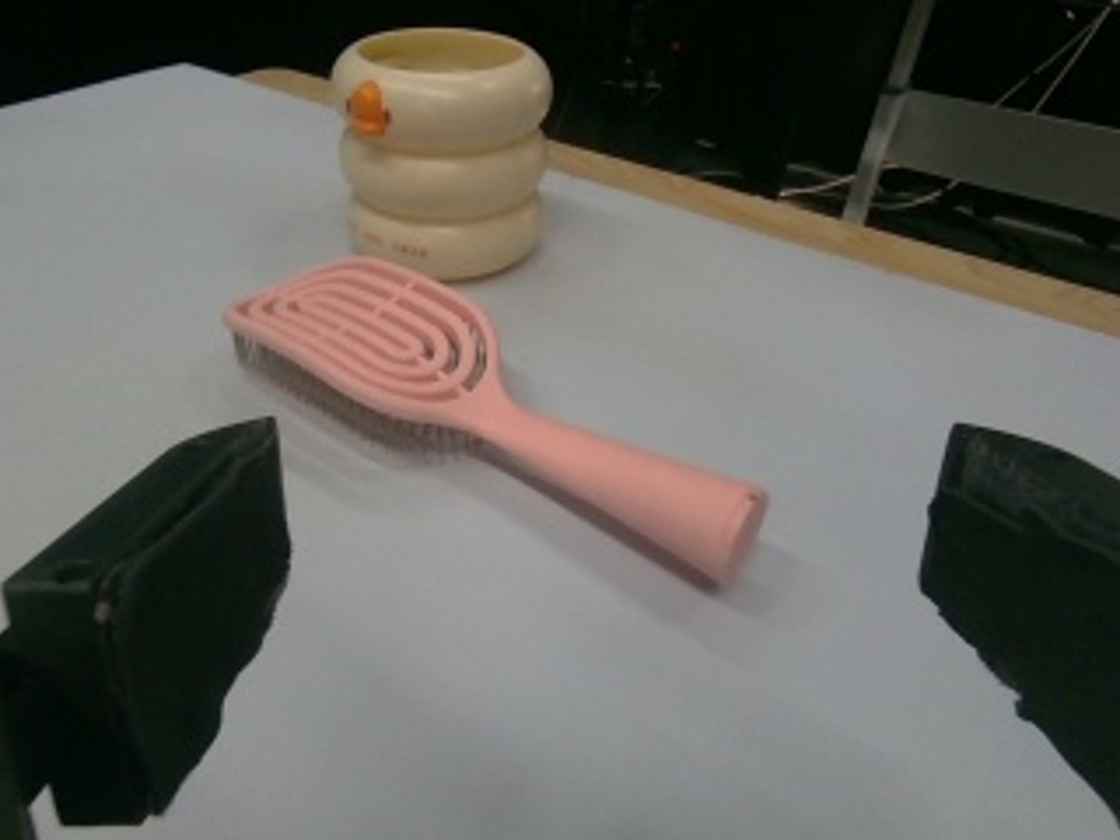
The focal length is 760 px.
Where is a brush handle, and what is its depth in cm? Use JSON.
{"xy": [684, 505], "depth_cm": 22.5}
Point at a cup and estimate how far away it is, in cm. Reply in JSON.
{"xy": [442, 92], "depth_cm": 32.2}
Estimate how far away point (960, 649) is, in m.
0.225
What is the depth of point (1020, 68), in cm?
155.7
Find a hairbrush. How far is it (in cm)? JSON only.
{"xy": [365, 327], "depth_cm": 29.5}
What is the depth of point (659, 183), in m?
0.541
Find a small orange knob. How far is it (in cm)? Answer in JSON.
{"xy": [365, 103], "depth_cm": 32.4}
